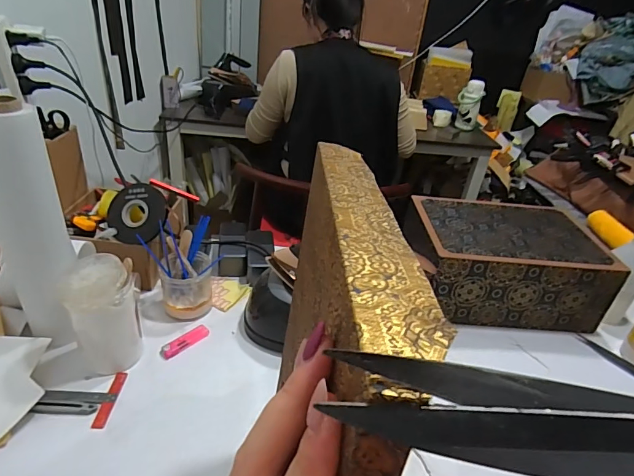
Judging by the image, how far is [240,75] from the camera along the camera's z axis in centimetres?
180.2

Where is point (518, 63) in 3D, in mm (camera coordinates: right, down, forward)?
(1000, -866, 2061)

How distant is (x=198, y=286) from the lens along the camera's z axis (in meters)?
0.707

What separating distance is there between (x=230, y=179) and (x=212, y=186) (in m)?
0.091

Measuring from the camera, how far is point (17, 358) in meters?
0.559

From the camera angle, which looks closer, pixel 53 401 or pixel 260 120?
pixel 53 401

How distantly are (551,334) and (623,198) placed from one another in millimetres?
568

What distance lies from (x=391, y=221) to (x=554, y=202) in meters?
1.243

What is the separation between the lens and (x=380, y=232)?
8.11 inches

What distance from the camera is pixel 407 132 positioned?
1.373 meters

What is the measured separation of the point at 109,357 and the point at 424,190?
6.298ft

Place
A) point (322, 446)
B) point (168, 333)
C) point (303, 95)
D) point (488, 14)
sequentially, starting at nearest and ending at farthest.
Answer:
1. point (322, 446)
2. point (168, 333)
3. point (303, 95)
4. point (488, 14)

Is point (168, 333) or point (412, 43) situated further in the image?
point (412, 43)

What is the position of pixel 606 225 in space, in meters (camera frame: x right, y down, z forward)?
(0.732, -0.032, 1.054)

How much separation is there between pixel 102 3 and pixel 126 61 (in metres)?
0.187

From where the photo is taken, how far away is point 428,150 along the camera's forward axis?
1.810 m

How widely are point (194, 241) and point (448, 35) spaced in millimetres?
1845

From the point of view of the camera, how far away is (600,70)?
1.934 meters

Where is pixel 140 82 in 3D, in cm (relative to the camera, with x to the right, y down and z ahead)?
(-59.5, -52.5, 140.7)

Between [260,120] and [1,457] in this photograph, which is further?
[260,120]

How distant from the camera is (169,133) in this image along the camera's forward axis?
1596mm

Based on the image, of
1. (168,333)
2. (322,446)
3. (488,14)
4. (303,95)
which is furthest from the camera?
(488,14)

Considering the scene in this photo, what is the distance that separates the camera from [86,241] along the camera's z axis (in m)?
0.670
